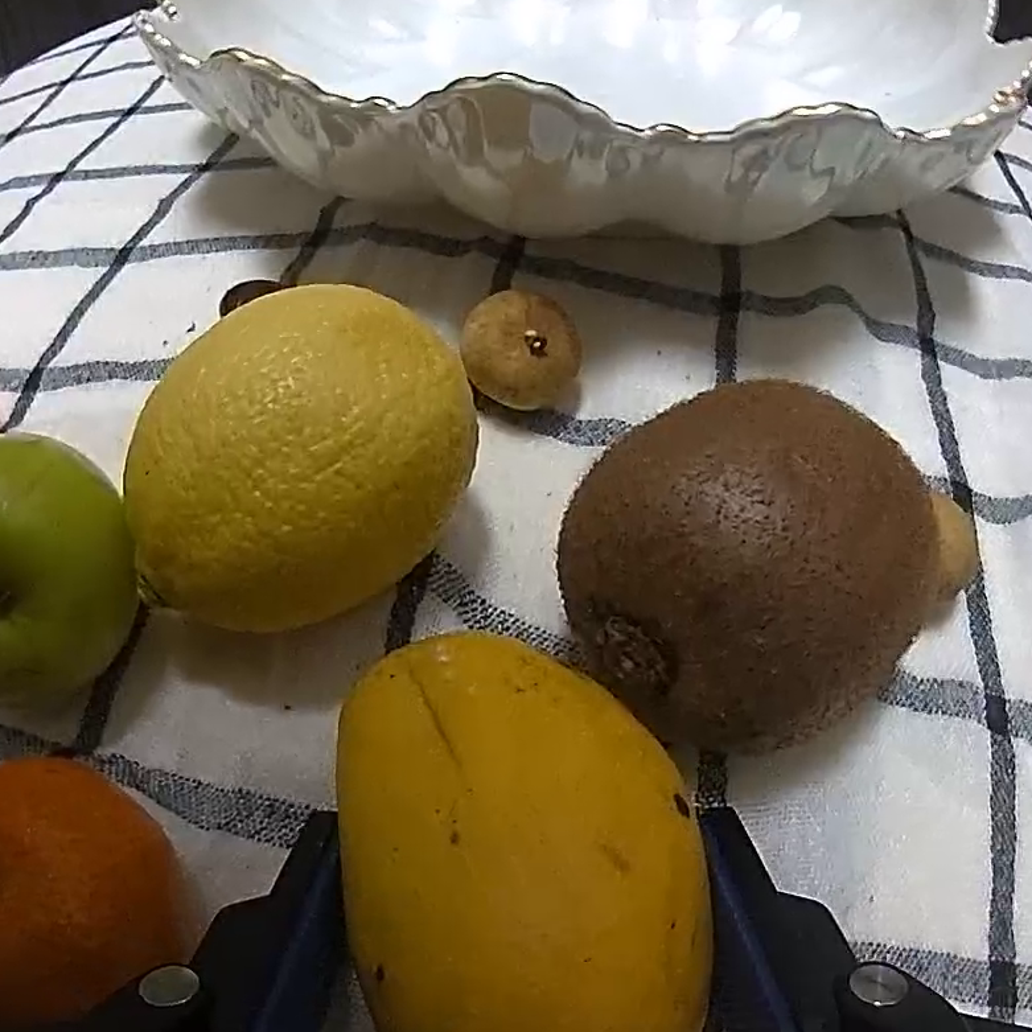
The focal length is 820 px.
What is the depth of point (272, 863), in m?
0.124
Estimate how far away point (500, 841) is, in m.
0.093
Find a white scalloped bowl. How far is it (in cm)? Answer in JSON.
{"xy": [547, 60], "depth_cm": 26.0}
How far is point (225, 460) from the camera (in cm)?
10.8
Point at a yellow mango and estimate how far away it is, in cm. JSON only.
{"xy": [518, 835], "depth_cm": 9.3}
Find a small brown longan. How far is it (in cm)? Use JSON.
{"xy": [518, 340], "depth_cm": 15.9}
